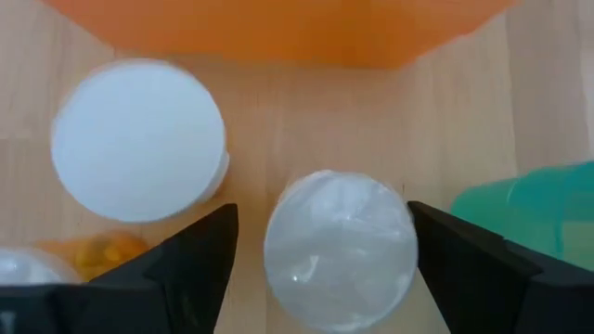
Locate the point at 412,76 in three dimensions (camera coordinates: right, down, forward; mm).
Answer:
(65, -51, 169)

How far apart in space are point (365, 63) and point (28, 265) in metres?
0.156

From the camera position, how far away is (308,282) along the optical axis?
86 millimetres

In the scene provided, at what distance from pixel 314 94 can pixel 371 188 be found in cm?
8.3

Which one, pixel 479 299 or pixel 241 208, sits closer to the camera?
pixel 479 299

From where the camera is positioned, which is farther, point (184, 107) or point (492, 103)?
point (492, 103)

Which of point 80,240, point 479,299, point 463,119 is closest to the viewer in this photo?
point 479,299

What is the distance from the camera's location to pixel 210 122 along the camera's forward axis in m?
0.082

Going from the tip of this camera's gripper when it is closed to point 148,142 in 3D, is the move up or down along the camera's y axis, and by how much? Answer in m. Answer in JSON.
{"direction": "up", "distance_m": 0.025}

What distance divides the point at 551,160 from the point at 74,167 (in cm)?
23.2

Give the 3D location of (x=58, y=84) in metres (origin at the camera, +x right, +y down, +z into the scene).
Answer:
(-0.114, -0.040, 0.142)

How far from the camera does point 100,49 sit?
147mm

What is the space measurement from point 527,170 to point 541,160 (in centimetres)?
1.2

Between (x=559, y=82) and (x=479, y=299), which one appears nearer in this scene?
(x=479, y=299)

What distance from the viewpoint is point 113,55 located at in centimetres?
14.7

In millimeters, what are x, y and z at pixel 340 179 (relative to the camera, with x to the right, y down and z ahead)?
(13, 4, 92)

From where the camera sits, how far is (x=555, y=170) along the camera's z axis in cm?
10.9

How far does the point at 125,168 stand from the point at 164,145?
1.2 centimetres

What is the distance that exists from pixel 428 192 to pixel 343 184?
92 mm

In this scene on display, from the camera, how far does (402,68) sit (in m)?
0.167

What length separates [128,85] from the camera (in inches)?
3.23

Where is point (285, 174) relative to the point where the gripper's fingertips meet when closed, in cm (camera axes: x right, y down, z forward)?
(-1.6, -1.5, 4.3)

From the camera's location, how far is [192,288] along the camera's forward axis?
0.071 meters

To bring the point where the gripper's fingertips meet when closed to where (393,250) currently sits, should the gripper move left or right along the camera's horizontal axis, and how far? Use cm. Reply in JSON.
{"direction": "right", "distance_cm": 1.8}

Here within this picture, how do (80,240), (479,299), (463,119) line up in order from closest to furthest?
(479,299)
(80,240)
(463,119)

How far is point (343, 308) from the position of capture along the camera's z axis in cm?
8.5

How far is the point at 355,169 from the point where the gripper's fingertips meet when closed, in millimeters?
56
